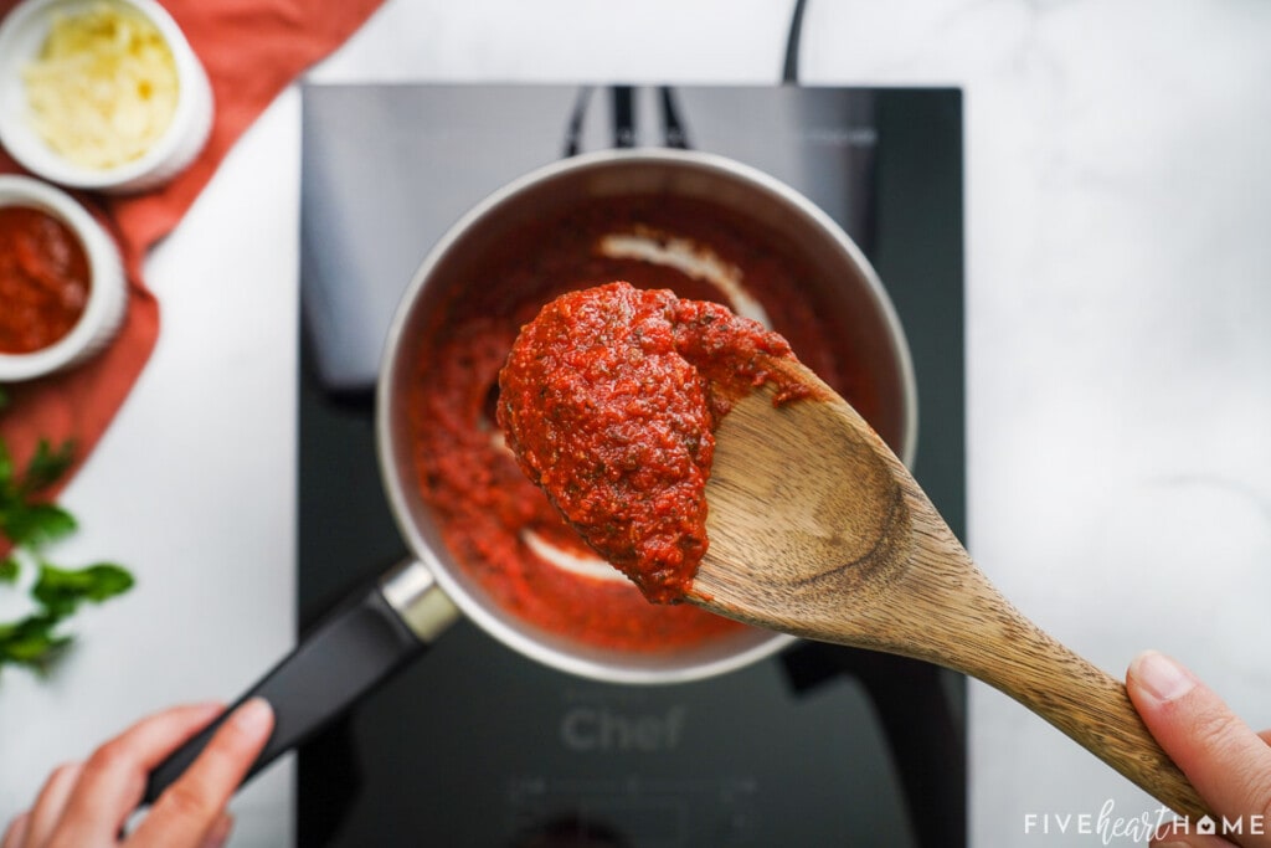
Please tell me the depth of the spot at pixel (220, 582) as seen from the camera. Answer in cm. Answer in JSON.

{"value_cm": 47}

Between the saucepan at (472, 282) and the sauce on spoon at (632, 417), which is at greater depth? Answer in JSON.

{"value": "saucepan"}

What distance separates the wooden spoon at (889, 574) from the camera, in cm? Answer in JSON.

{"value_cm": 35}

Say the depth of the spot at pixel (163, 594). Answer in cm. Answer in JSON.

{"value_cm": 48}

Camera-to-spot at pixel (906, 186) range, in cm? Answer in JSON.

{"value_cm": 46}

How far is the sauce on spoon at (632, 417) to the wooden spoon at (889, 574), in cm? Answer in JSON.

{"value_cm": 8}

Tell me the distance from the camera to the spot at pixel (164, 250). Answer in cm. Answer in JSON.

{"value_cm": 48}

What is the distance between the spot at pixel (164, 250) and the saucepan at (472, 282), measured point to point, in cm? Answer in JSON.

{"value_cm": 13}

